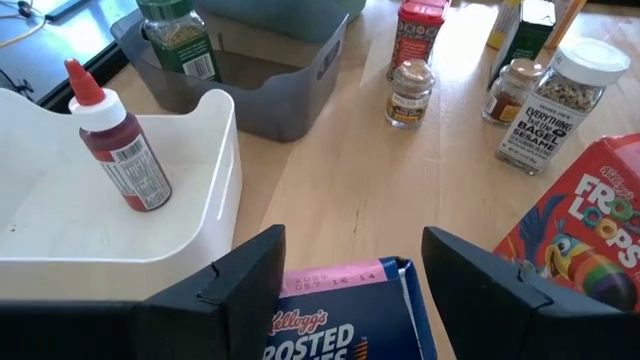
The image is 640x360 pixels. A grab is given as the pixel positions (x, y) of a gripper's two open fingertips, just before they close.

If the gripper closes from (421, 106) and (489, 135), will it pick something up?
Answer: No

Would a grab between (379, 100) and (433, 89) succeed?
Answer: Yes

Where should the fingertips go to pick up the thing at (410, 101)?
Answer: [[378, 91], [438, 104]]

